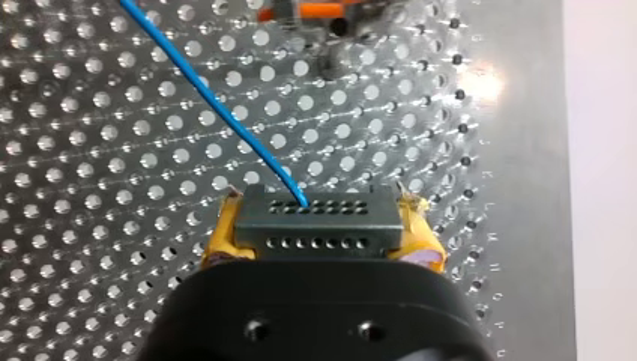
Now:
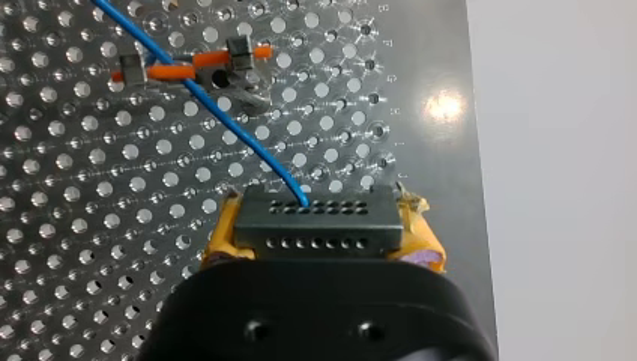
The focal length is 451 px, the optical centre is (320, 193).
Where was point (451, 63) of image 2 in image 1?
[541, 20]
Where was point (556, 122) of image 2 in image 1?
out of view
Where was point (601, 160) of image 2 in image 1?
out of view
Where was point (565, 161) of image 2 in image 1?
out of view
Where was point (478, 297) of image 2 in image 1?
[559, 270]
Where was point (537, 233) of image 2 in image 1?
[620, 204]
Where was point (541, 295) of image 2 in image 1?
[621, 268]
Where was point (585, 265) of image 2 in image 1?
out of view
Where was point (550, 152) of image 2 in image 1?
out of view
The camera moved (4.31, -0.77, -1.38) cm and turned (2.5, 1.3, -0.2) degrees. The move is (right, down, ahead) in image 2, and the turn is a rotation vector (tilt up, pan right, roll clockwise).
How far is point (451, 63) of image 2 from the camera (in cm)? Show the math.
Match in image 1: (541, 20)
Lens distortion: small
Without the rotation = (541, 20) rotated by (-2.5, -1.3, 0.2) degrees = (526, 45)
Disparity in x = 526 − 451 = 75 px
Pixels from centre = 526 − 320 = 206 px
Depth = (focal length × move right − pixels from centre × move ahead) ÷ disparity = (451 × 4.31 − 206 × (-1.38)) ÷ 75 = (1943.81 − (-284.28)) ÷ 75 = 2228.09 ÷ 75 = 29.7 cm
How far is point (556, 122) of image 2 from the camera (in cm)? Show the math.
Match in image 1: out of view, so can't triangulate
Depth ≈ 32.7 cm
